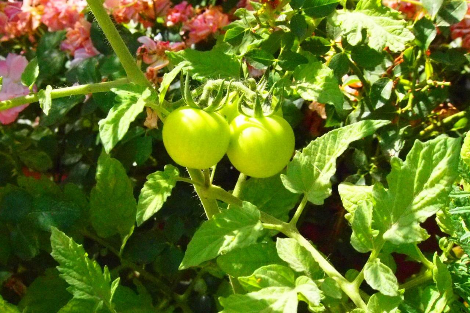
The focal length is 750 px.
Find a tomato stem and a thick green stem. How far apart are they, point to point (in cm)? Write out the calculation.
Tomato stem: pixel (202, 193), depth ≈ 42.8 cm
Thick green stem: pixel (297, 237), depth ≈ 39.9 cm
Offset across the image ≈ 5.6 cm
Depth offset = 42.8 − 39.9 = 2.9 cm
Straight-line distance = √(offset across the image² + depth offset²) = √(5.6² + 2.9²) = 6.3 cm
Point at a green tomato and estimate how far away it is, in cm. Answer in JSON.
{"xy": [195, 137], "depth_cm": 37.6}
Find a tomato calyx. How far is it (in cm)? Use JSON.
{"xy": [205, 95], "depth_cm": 39.3}
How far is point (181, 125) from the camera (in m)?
0.380
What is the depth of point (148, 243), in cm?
54.0
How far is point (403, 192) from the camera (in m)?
0.383
